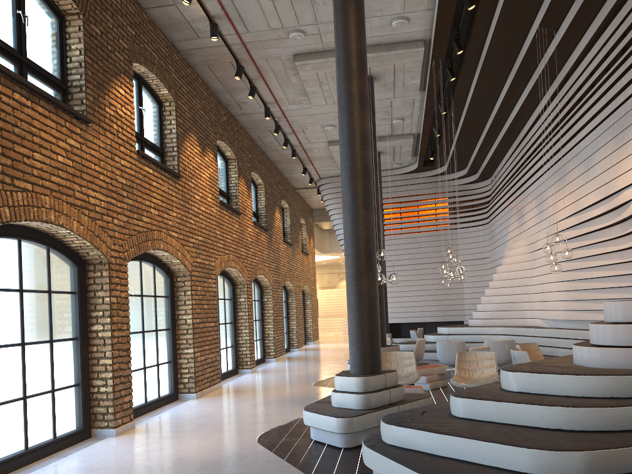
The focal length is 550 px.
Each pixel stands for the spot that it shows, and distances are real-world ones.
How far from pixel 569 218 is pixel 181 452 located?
7.45 m

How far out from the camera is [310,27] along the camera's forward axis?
31.3ft

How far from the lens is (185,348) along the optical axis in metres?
9.61

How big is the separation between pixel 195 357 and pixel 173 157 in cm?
349

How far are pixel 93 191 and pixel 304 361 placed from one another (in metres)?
10.1

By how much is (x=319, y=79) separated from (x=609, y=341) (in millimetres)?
8253

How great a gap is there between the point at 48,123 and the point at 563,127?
8337 millimetres

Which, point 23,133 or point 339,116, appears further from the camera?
point 339,116

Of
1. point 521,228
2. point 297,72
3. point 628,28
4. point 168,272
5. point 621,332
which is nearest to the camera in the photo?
point 621,332

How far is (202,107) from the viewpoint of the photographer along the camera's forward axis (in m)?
11.2

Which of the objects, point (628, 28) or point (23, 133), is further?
point (628, 28)

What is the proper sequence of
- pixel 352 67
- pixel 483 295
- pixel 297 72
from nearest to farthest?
pixel 352 67, pixel 297 72, pixel 483 295

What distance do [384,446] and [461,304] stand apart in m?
16.4

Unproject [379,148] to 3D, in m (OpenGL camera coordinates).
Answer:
(1.81, 2.50, -16.19)

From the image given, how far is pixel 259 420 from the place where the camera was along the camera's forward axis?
24.0ft

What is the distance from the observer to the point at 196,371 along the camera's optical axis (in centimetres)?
963

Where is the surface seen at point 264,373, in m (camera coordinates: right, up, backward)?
(-1.24, -3.28, -13.04)

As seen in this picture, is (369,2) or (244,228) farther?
(244,228)

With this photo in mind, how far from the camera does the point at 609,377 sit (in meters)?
3.95

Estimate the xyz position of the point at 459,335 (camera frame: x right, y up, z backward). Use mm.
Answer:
(3406, -2332, -12976)

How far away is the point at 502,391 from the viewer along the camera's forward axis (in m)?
4.50

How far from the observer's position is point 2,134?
207 inches

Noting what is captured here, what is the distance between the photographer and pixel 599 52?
27.8 feet
